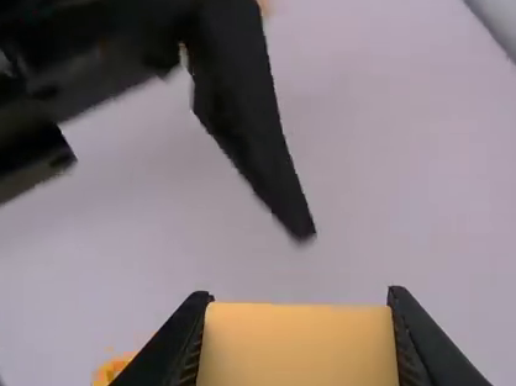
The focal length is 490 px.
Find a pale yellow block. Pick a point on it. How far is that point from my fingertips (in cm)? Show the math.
Where the fingertips would meet: at (296, 317), depth ≈ 9.5 cm
Pale yellow block: at (282, 365), depth ≈ 7.7 cm
Ahead = object depth - fingertip depth = 7.7 - 9.5 = -1.8 cm
Right of the fingertips ≈ -0.2 cm
Down from the fingertips ≈ 0.1 cm
Total distance = √(ahead² + right² + down²) = √((-1.8)² + (-0.2)² + 0.1²) = 1.8 cm
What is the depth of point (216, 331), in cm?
8.2
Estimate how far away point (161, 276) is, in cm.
38.7
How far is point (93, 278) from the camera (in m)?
0.391
